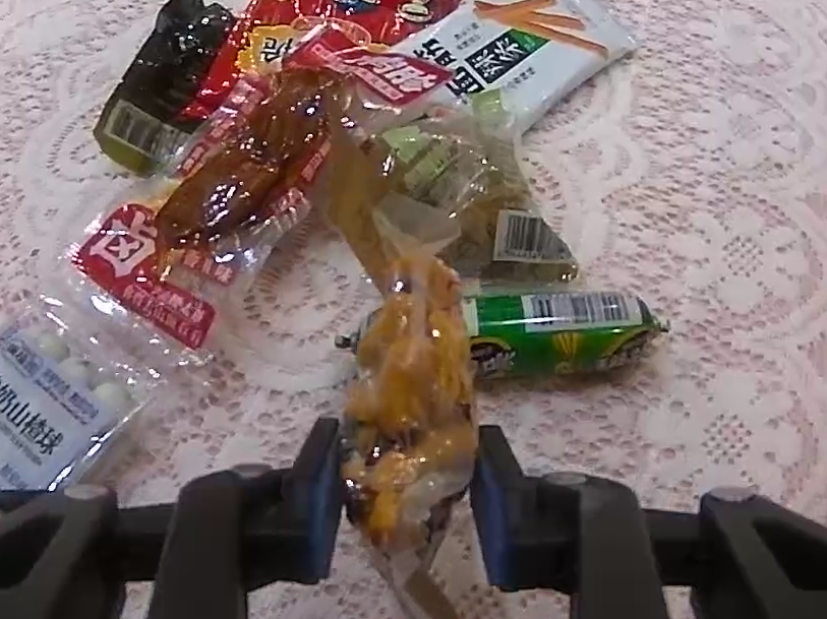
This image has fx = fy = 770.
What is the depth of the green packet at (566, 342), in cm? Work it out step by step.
Real size ≈ 2.3 cm
Edges: (564, 292), (568, 374)
Apparent size = √((568 - 564)² + (374 - 292)²) = 82 px
Depth = focal length · real size / apparent size = 770 · 2.3 / 82 = 21.6 cm
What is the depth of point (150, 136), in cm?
28.2
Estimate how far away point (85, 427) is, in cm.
20.1
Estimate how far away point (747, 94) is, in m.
0.302
